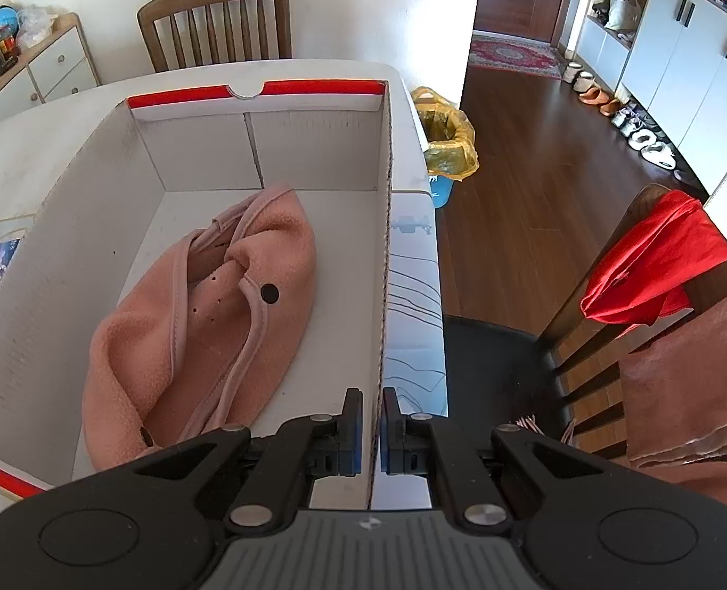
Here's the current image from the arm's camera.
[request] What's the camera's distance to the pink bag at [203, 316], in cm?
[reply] About 21.4 cm
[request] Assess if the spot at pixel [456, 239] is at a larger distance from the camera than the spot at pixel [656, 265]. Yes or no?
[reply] Yes
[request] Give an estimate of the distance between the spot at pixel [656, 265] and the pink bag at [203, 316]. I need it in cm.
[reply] About 41.3 cm
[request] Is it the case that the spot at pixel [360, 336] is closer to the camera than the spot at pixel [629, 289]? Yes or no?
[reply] Yes
